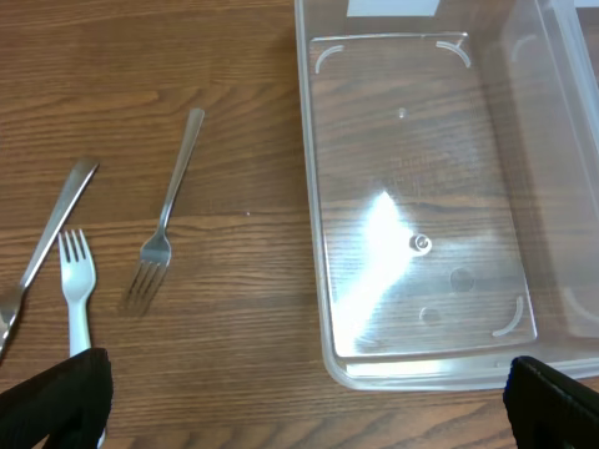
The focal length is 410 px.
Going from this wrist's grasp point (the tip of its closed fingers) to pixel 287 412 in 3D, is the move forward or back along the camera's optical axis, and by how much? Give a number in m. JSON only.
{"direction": "forward", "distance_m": 0.193}

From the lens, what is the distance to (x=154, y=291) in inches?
12.34

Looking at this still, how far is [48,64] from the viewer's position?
1.230 ft

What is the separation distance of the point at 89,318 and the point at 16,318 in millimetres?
51

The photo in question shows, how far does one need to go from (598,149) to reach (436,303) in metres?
0.15

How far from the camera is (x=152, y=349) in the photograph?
11.83 inches

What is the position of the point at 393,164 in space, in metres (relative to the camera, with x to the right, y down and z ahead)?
(0.081, -0.052, 0.346)

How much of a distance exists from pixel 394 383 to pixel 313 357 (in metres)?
0.10

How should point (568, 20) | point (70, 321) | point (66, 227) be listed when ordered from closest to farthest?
point (568, 20), point (70, 321), point (66, 227)

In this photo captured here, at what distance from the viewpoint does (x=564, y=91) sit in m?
0.27

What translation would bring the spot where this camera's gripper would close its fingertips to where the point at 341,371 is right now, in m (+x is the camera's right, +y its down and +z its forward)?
(0.021, 0.044, 0.119)

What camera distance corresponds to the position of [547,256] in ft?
1.05

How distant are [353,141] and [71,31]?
28.7cm

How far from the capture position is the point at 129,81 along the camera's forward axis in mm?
370

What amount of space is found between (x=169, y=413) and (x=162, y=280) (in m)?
0.10

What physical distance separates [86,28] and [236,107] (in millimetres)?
170

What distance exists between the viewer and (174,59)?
377mm

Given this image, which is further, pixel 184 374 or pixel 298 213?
pixel 298 213

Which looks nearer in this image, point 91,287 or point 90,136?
point 91,287

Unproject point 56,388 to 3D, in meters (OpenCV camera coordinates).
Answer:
(-0.045, 0.031, 0.076)

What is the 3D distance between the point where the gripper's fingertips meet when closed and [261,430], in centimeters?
22.2

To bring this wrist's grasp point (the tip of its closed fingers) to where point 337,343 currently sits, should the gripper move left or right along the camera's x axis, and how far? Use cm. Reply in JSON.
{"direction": "right", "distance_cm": 2.7}

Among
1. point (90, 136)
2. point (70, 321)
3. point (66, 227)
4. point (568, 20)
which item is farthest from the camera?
point (90, 136)

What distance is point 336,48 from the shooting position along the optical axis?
1.241 feet

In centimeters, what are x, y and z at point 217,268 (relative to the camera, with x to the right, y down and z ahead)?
(-6.4, 3.5, 31.9)

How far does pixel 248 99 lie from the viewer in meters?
0.36

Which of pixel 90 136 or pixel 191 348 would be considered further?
pixel 90 136
